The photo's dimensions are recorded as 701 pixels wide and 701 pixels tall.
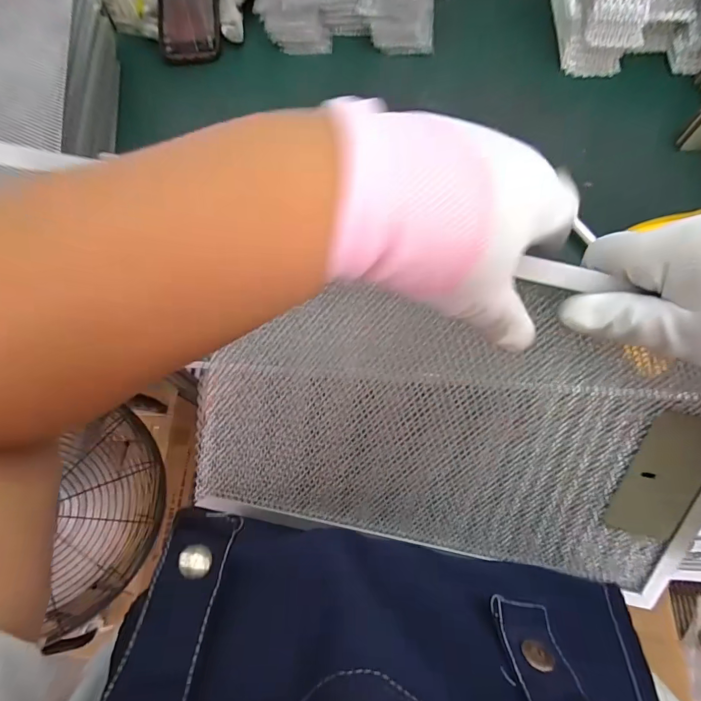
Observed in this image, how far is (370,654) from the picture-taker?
0.506 ft

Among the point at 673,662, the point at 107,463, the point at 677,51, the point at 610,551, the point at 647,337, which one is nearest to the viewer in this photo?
the point at 647,337

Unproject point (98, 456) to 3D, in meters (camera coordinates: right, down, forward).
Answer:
(-0.452, 0.193, 0.677)

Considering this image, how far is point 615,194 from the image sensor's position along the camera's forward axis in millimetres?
538

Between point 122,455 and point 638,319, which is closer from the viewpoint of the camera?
point 638,319

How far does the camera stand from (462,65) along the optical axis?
568 mm

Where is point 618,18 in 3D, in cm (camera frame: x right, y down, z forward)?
(30.0, -37.1, 50.4)

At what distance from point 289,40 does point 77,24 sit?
0.252 m

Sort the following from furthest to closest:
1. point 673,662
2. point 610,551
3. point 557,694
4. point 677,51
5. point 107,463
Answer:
point 107,463, point 677,51, point 673,662, point 610,551, point 557,694

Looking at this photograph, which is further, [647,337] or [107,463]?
[107,463]

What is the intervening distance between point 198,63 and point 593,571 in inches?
28.81

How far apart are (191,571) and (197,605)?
0.014 meters

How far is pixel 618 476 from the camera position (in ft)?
0.850

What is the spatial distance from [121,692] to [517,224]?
0.737 ft

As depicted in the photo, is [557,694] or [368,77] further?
[368,77]

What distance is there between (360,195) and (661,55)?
676 mm

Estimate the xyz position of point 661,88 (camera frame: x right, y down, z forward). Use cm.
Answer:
(38.4, -32.3, 55.3)

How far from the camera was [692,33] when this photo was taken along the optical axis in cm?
53.9

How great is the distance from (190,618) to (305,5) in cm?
65.9

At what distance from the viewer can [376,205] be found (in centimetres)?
12.8

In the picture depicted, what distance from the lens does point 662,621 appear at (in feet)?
1.705

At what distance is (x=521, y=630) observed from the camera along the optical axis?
18.4cm

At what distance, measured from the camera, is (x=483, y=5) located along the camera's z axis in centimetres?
57.8
